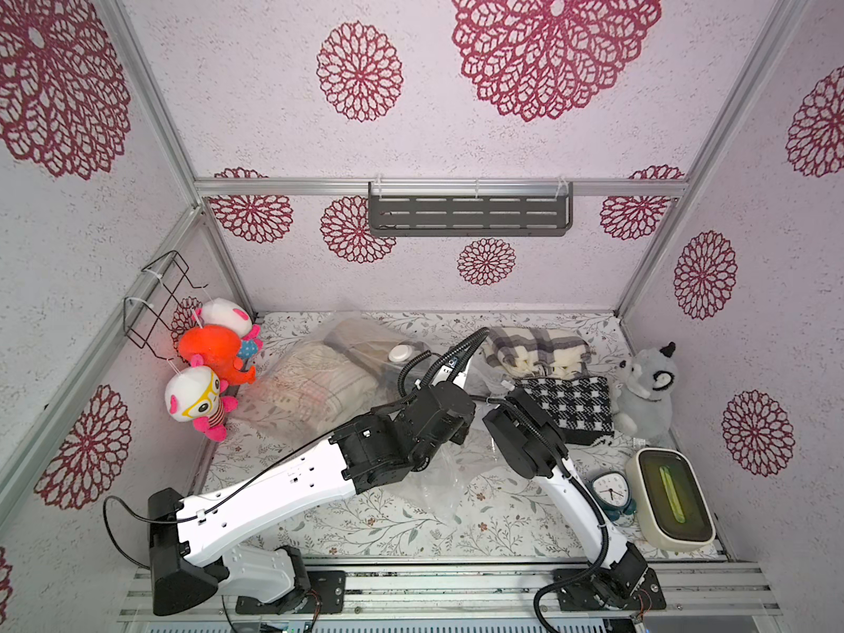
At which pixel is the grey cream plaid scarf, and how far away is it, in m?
(549, 353), 1.067 m
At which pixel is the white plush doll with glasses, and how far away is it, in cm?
(192, 394), 81.1 cm
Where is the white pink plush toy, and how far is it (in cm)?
(218, 312), 96.1 cm
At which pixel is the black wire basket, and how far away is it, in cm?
(162, 289), 80.6 cm
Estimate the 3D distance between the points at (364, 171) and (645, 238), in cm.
77.8
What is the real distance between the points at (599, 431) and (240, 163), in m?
1.04
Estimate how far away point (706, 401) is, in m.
0.94
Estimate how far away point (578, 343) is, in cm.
106.0
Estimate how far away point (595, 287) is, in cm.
121.8
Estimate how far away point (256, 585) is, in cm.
56.5
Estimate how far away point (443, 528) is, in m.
0.83
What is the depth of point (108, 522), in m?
0.45
